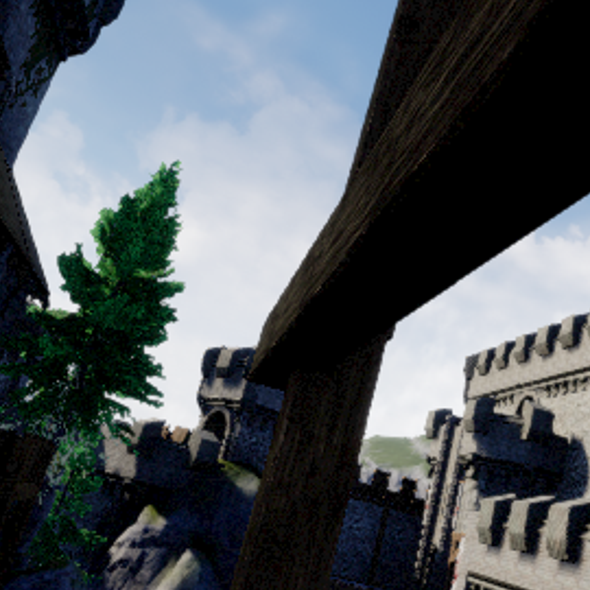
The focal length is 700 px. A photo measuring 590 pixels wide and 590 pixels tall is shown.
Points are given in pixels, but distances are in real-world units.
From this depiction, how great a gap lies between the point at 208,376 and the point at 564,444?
2246cm

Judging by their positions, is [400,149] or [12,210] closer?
[400,149]

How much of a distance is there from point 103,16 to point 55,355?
1613cm

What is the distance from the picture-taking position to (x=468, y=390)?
54238 mm

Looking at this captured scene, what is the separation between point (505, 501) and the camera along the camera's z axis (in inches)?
1163

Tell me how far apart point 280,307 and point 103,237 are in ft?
71.9

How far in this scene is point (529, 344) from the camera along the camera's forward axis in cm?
4575

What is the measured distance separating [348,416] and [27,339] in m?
22.2

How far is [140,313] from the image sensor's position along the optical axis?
21.8 m

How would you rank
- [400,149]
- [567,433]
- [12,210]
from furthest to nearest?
[567,433] → [12,210] → [400,149]

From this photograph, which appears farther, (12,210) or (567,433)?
(567,433)

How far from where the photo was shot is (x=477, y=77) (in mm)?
932

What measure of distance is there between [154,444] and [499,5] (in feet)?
135

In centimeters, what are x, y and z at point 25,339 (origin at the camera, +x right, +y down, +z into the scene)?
(-794, 134, 2173)

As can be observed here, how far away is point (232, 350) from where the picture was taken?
44445 millimetres

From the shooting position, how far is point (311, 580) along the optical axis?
2.73m

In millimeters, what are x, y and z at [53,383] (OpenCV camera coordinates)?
(-7240, 2705, 22117)

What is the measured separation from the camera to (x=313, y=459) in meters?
2.85

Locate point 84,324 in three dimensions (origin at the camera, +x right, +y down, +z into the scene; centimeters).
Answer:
(-663, 95, 2312)

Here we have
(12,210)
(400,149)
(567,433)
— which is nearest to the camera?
(400,149)

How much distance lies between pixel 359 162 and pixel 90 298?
20.7 m

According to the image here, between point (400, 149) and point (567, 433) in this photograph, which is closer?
point (400, 149)

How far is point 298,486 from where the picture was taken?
281 cm
